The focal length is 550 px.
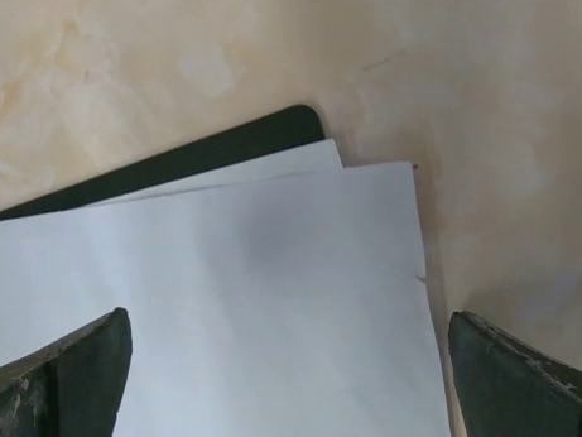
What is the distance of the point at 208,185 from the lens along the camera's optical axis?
176mm

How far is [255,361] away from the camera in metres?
0.183

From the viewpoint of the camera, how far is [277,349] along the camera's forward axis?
0.178m

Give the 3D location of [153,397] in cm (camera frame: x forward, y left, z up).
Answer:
(20.9, 5.3, -6.9)

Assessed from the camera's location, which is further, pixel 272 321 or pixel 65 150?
pixel 65 150

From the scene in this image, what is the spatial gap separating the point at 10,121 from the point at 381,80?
147mm

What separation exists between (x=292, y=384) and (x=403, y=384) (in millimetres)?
38

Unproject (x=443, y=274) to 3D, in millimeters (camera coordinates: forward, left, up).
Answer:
(148, -42, -15)

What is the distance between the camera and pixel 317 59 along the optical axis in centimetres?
15.2

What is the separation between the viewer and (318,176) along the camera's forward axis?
0.521 feet

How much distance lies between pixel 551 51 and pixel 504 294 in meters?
0.061

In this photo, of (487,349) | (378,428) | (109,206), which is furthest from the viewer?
(109,206)

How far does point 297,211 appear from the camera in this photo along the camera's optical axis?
16.4 centimetres

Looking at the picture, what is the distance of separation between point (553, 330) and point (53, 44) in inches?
7.22

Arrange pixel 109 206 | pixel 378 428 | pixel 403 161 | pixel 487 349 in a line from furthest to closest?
pixel 109 206 > pixel 378 428 > pixel 403 161 > pixel 487 349

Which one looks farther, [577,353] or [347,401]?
[347,401]

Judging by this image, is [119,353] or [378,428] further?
[378,428]

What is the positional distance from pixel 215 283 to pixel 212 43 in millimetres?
76

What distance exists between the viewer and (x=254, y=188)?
16.9cm

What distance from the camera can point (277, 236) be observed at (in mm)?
169

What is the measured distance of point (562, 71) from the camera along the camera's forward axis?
12.6 cm

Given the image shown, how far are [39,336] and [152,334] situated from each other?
0.064 meters

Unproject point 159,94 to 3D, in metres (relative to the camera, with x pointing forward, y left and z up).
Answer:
(0.178, 0.042, 0.040)
